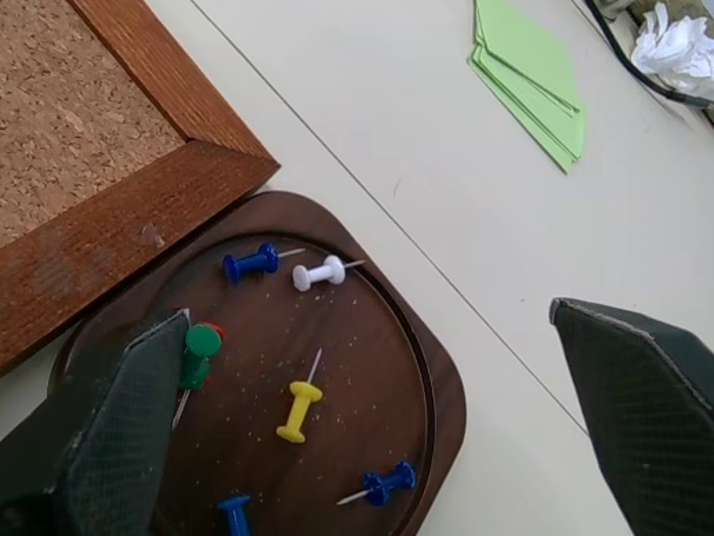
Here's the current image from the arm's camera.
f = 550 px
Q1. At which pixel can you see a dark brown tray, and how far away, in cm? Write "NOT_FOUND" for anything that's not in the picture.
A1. (438,397), 18cm

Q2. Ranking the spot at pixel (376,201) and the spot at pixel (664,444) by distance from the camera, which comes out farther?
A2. The spot at pixel (376,201)

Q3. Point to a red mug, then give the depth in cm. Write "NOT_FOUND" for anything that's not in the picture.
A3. NOT_FOUND

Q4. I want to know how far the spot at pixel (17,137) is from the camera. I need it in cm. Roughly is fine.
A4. Approx. 11cm

